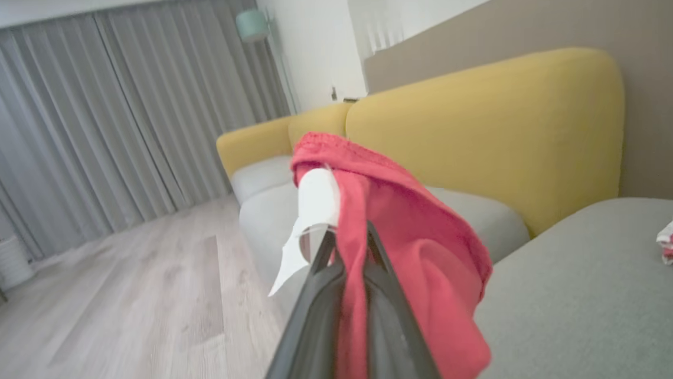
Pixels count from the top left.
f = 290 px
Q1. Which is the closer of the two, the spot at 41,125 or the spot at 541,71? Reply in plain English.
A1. For the spot at 41,125 versus the spot at 541,71, closer to the camera is the spot at 541,71.

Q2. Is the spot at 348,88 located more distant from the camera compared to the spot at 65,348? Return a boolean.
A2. true

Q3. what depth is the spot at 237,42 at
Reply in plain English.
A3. The distance between the lens and the spot at 237,42 is 3.25 m.

